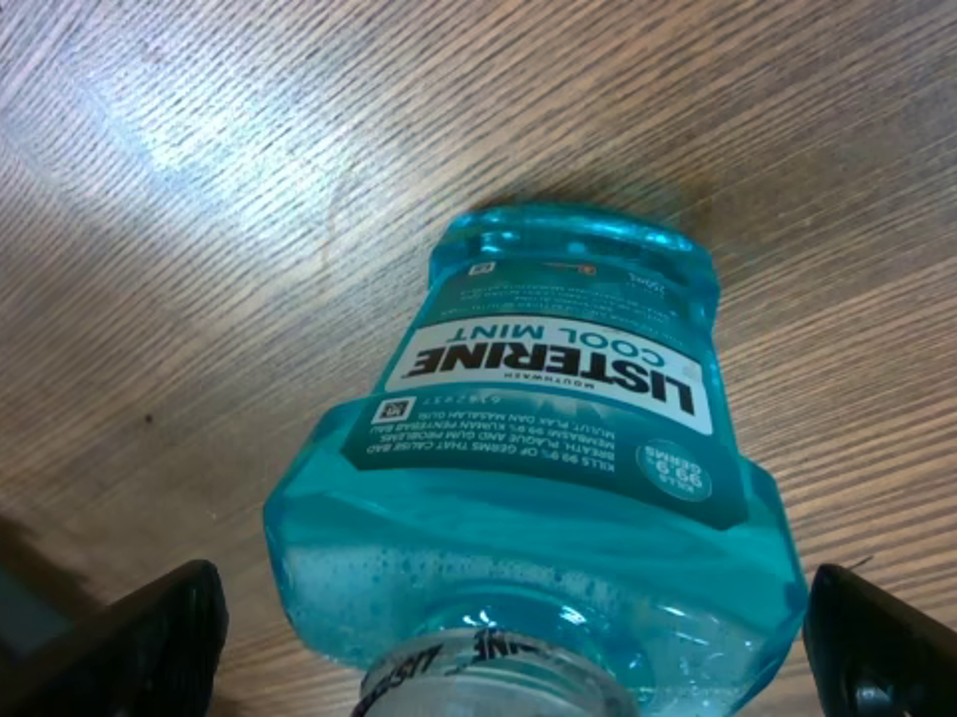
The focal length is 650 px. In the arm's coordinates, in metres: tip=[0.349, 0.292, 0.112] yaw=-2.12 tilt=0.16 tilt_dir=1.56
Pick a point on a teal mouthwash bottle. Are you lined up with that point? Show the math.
Teal mouthwash bottle: pixel (531, 548)
Spot straight below the gripper: (570, 279)
Gap right in the picture ≈ 0.003 m
Gap up in the picture ≈ 0.020 m (measured in the arm's xy plane; from this camera angle, the point appears below the landing spot)
Picture right, in the arm's axes = (cos(yaw), sin(yaw)) = (cos(-2.12), sin(-2.12)) = (-0.522, -0.853)
Picture up, in the arm's axes = (-sin(yaw), cos(yaw)) = (0.853, -0.522)
Move = gap right · picture right + gap up · picture up = 0.003 · (-0.522, -0.853) + 0.020 · (0.853, -0.522) = (0.015, -0.013) m
New position = tip + move = (0.349, 0.292) + (0.015, -0.013) = (0.364, 0.279) m
Distance to move = √(0.015² + (-0.013)²) = 0.01985 m
Lined up (within 0.02 m)? 0.01985 < 0.02, so yes
